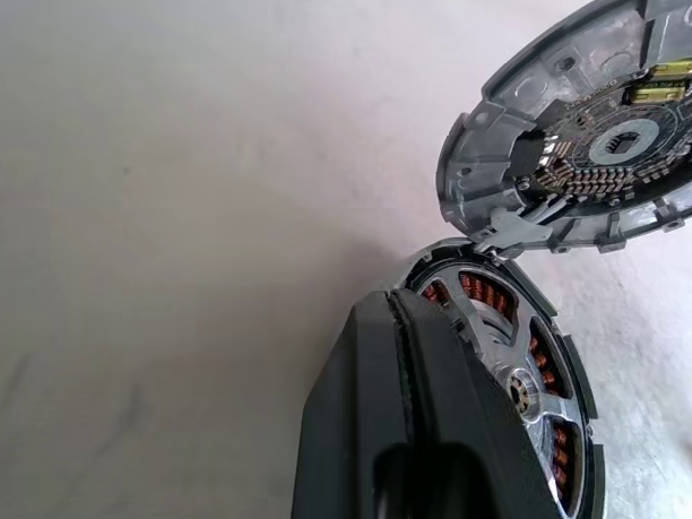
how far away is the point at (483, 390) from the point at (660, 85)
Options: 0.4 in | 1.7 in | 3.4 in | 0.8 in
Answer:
3.4 in
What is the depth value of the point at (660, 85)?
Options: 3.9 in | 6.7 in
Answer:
3.9 in
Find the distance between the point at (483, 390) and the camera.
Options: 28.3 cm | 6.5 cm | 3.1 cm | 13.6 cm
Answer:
6.5 cm
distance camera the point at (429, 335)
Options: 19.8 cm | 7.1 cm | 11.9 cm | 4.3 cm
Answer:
7.1 cm
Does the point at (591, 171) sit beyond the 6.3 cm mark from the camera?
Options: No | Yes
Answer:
Yes
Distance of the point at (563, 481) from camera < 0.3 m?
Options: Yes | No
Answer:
Yes
